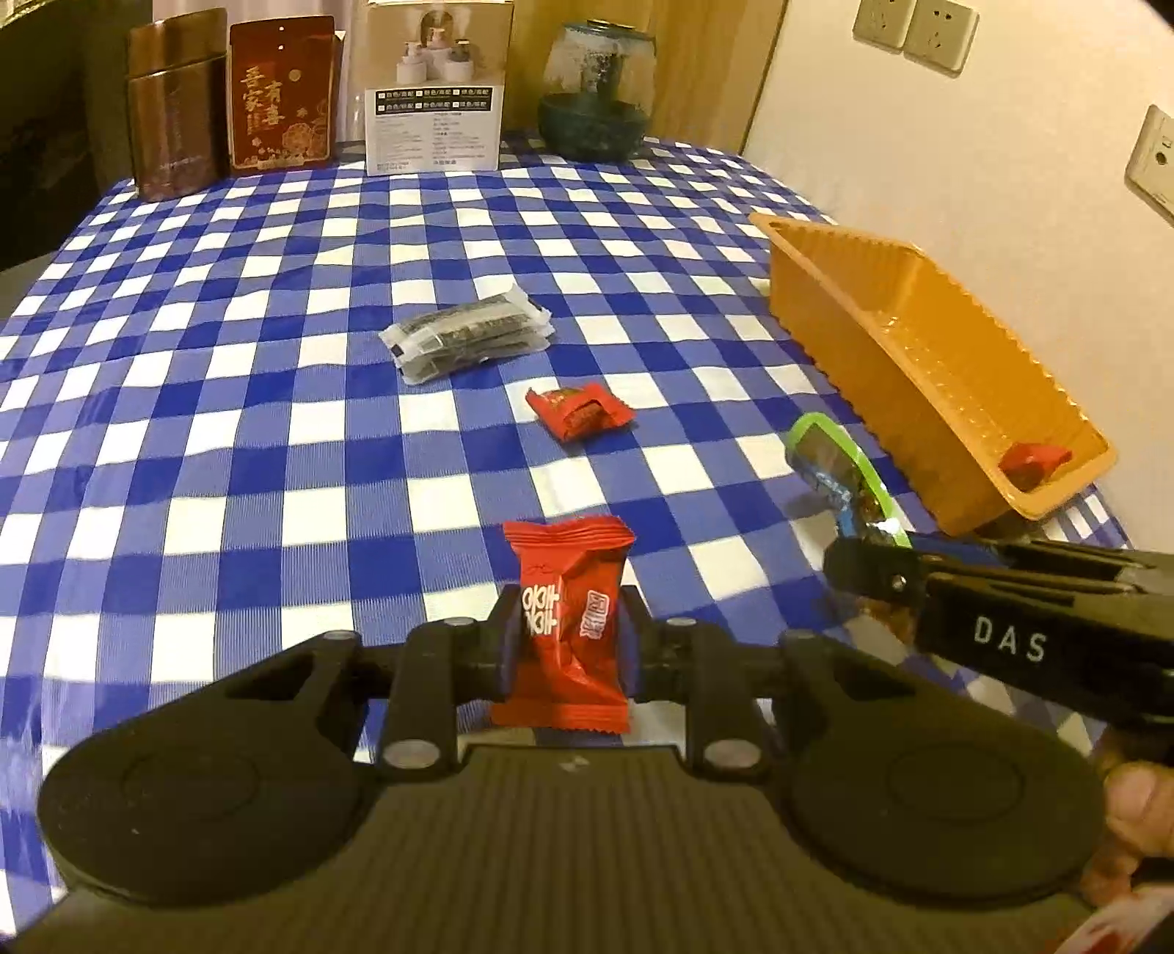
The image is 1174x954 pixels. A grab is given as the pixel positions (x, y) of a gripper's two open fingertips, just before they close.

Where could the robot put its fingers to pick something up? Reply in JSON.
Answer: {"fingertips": [[408, 307], [475, 387]]}

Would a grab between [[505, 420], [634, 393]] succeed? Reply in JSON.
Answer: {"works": true}

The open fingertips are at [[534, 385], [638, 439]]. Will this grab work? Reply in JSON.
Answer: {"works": false, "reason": "slips"}

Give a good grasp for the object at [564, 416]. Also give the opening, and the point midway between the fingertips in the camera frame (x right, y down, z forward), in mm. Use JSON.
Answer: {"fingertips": [[523, 454], [633, 387]], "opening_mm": 78, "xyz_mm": [6, -22, 266]}

